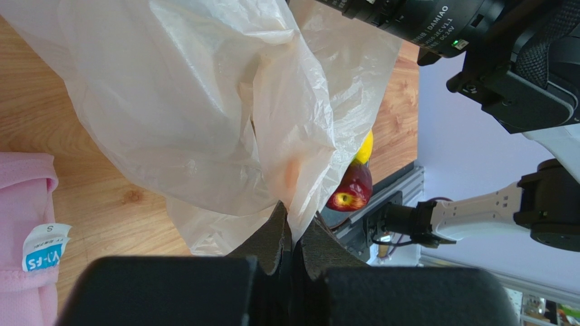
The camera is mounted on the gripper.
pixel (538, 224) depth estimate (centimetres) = 33.2
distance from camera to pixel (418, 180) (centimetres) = 86.4
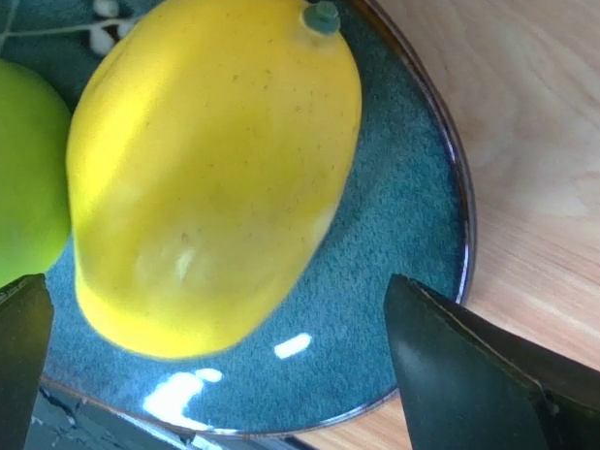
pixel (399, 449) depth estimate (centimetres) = 27.4
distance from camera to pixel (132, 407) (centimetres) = 25.6
